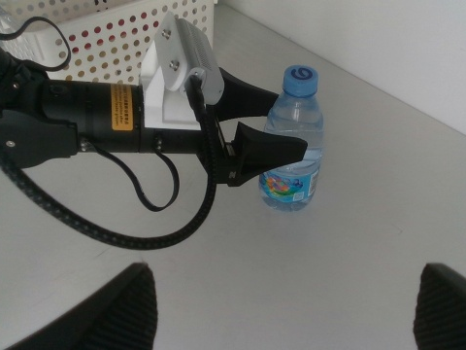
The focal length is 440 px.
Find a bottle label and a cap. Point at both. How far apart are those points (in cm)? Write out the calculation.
Bottle label: at (288, 190), depth ≈ 46.4 cm
Cap: at (301, 74), depth ≈ 40.2 cm
Gap across the image ≈ 10.8 cm
Depth gap = 46.4 - 40.2 = 6.2 cm
Total distance = sqrt(gap across the image^2 + depth gap^2) = sqrt(10.8^2 + 6.2^2) = 12.5 cm
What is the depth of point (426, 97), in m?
0.632
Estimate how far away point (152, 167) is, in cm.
54.5
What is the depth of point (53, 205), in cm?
26.3
